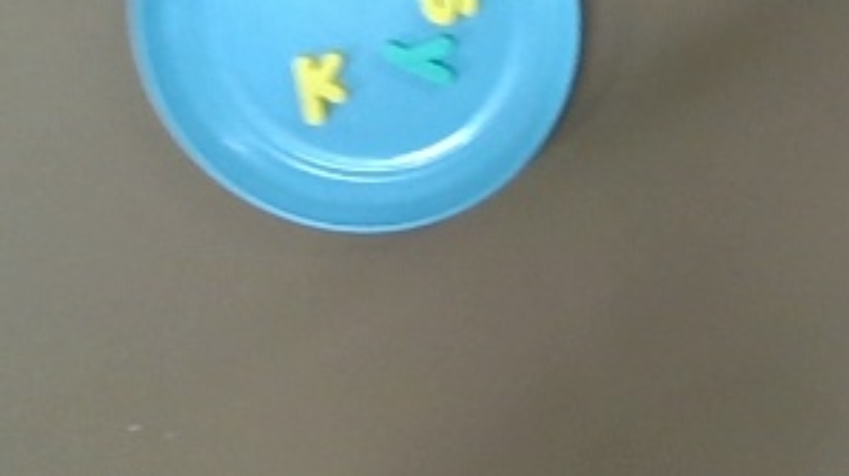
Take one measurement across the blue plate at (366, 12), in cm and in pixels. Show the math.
True size ≈ 20.0 cm
Edges: (129, 12), (579, 12)
Apparent size = 579 − 129 = 450 px
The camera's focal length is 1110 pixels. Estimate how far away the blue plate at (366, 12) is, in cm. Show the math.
Distance from the camera = focal length × true size / apparent size = 1110 × 20.0 / 450 = 49.3 cm
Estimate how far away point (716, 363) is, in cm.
55.9
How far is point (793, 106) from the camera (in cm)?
52.7
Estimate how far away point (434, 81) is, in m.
0.513
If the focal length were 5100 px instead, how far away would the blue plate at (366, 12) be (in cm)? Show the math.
Distance from the camera = focal length × true size / apparent size = 5100 × 20.0 / 450 = 226.7 cm
